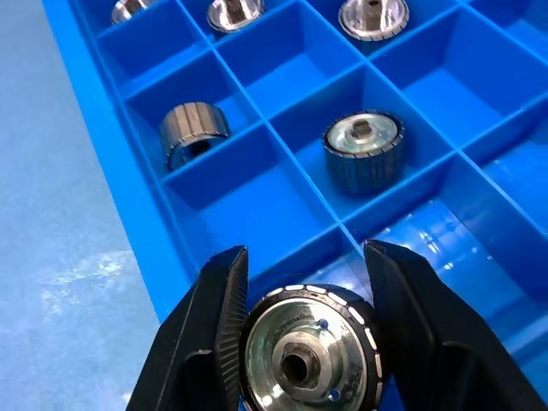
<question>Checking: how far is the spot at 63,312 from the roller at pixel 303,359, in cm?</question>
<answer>14.3 cm</answer>
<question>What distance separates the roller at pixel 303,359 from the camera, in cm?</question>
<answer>8.1 cm</answer>
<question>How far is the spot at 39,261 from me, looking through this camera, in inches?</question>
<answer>7.2 in</answer>
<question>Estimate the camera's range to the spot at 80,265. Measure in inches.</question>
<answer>7.0 in</answer>
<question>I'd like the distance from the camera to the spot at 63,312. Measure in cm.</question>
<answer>16.8 cm</answer>
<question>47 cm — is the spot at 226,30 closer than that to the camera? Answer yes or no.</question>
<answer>yes</answer>
